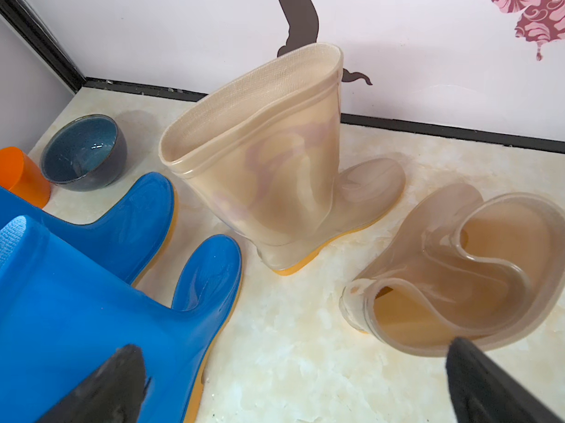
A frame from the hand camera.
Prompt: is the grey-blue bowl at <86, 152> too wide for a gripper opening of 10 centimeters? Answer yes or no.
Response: Yes

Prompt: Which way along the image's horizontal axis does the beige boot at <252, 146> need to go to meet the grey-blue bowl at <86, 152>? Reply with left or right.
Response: Left

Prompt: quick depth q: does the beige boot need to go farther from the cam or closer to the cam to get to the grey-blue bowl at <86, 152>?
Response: Farther

